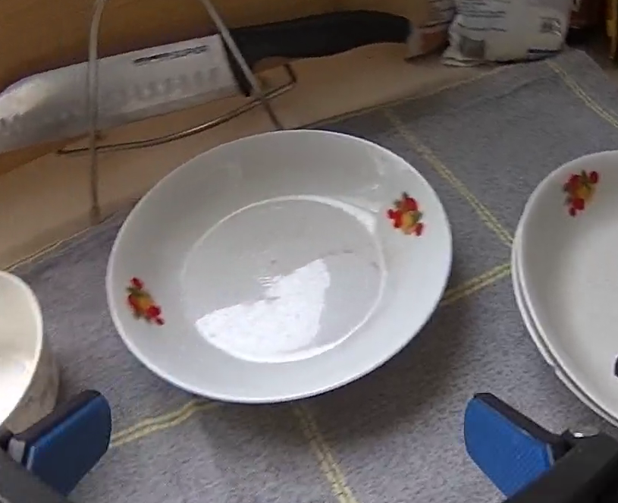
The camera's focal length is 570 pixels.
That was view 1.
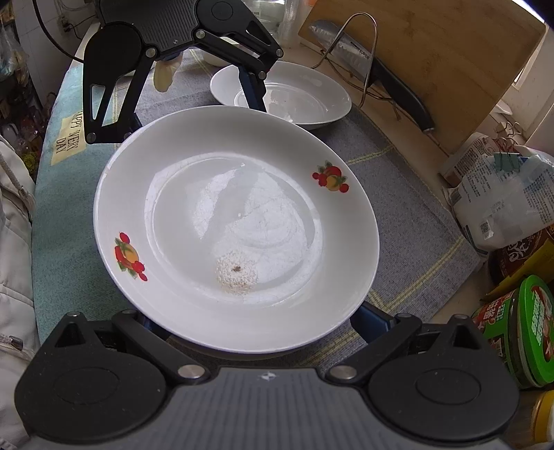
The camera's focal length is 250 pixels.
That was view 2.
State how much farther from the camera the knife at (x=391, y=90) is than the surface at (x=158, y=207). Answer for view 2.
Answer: 10.9 cm
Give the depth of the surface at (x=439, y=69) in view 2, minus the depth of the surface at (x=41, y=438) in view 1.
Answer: 11.1 cm
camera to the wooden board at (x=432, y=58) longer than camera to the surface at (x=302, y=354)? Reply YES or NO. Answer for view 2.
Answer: YES
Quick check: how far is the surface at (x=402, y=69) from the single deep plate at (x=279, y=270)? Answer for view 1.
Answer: 22.4 cm
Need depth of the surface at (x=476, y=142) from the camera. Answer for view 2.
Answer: 22.7 cm
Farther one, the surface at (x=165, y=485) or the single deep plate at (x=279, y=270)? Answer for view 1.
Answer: the single deep plate at (x=279, y=270)
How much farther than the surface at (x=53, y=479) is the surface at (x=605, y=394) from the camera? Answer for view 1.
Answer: 13.1 cm
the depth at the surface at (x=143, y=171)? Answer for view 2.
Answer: 14.6 cm
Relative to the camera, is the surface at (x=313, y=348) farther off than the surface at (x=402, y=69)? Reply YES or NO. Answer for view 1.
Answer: NO
